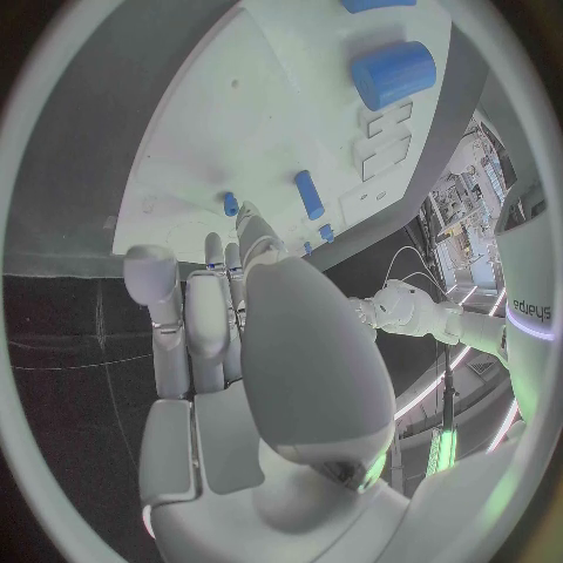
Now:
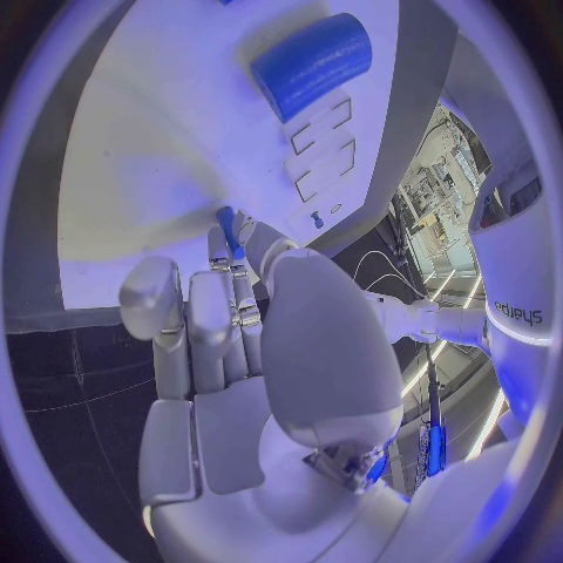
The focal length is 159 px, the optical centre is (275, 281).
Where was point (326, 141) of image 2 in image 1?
[390, 132]
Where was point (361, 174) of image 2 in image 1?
[406, 167]
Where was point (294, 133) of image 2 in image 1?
[371, 120]
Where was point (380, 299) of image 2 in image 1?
[411, 291]
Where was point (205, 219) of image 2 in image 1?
[281, 178]
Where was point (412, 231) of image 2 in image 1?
[437, 239]
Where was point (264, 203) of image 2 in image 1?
[329, 176]
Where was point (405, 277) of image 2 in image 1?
[434, 277]
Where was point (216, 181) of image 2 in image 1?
[302, 144]
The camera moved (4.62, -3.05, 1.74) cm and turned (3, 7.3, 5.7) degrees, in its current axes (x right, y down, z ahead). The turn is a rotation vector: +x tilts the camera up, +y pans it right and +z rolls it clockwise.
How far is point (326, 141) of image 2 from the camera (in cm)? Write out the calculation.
Match in image 1: (390, 132)
Lens distortion: too large to triangulate
Estimated depth ≈ 11.0 cm
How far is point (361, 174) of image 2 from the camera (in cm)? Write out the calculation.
Match in image 1: (406, 167)
Lens distortion: too large to triangulate
Estimated depth ≈ 20.5 cm
